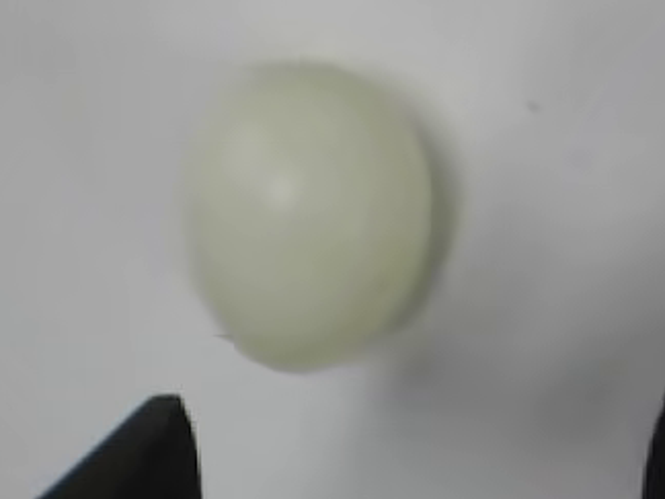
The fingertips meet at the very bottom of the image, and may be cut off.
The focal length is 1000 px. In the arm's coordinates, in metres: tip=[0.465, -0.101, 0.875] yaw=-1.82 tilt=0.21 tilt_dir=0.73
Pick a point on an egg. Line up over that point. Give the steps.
Egg: pixel (313, 212)
Spot straight below the gripper: (495, 254)
Error right in the image: about -0.027 m
Error up in the image: about 0.018 m
Image right, in the arm's axes = (cos(yaw), sin(yaw)) = (cos(-1.82), sin(-1.82)) = (-0.247, -0.969)
Image up, in the arm's axes = (-sin(yaw), cos(yaw)) = (0.969, -0.247)
Move = error right * image right + error up * image up = -0.027 * (-0.247, -0.969) + 0.018 * (0.969, -0.247) = (0.024, 0.022) m
Goal = tip + move = (0.465, -0.101) + (0.024, 0.022) = (0.489, -0.079) m
Distance to move = sqrt(0.024^2 + 0.022^2) = 0.033 m
Lined up to begin with (within 0.02 m)? 0.033 >= 0.02, so no
